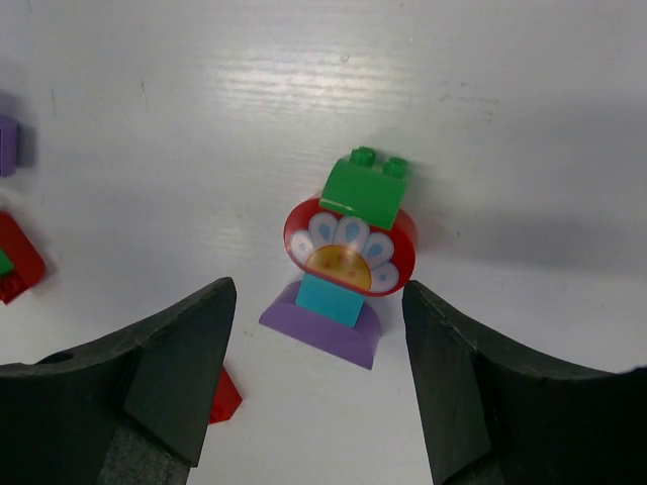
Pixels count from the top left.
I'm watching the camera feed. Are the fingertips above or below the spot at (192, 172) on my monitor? below
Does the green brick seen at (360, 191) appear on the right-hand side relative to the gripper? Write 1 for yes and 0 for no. 1
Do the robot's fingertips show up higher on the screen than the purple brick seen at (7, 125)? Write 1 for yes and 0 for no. 0
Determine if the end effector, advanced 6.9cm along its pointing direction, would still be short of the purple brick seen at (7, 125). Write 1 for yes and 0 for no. 1
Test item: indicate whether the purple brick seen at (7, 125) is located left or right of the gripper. left
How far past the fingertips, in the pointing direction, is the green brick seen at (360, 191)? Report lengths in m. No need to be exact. 0.04m
